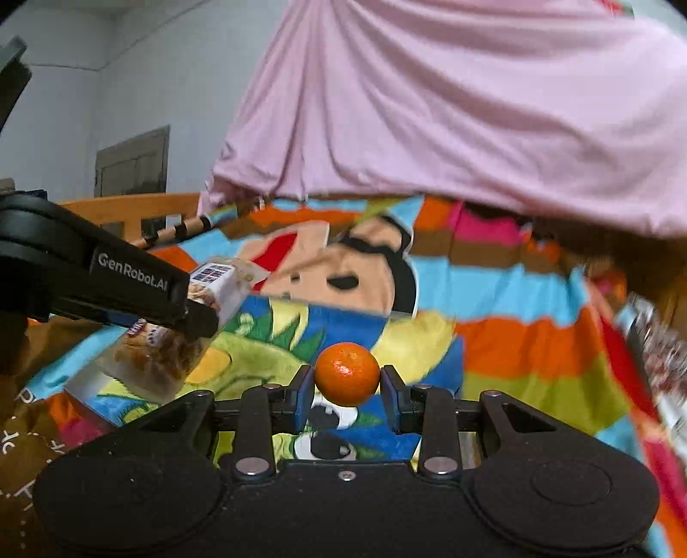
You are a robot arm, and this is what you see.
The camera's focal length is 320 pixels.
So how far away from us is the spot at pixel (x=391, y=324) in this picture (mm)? Roughly 374 mm.
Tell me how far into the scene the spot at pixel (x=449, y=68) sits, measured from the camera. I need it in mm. Estimated at 527 mm.
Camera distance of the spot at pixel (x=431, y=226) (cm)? Estimated at 48.9 cm.
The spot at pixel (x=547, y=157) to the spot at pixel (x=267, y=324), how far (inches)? Around 20.4 in, point to point.
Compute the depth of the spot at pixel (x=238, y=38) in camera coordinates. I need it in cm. It's roughly 96.1 cm from the lens.
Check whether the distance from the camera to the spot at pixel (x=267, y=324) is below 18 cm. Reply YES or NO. NO
